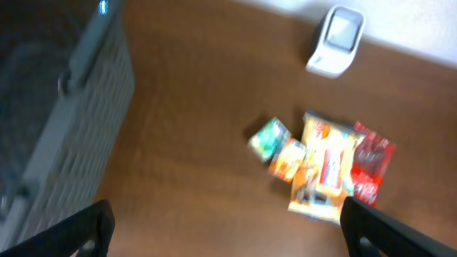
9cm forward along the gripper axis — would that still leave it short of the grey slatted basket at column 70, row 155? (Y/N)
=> Y
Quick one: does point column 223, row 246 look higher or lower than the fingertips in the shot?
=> lower
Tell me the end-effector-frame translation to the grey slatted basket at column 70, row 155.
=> 17.0cm to the left / 6.2cm down / 13.7cm forward
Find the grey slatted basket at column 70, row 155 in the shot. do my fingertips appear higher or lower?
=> lower
